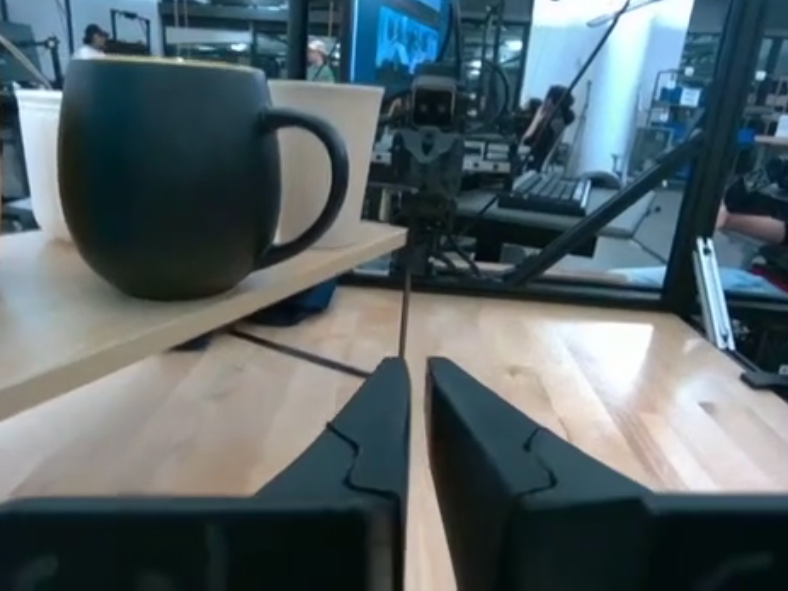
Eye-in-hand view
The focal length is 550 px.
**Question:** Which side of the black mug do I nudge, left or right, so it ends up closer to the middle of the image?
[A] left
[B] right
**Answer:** A

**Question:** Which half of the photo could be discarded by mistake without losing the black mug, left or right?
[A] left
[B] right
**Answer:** B

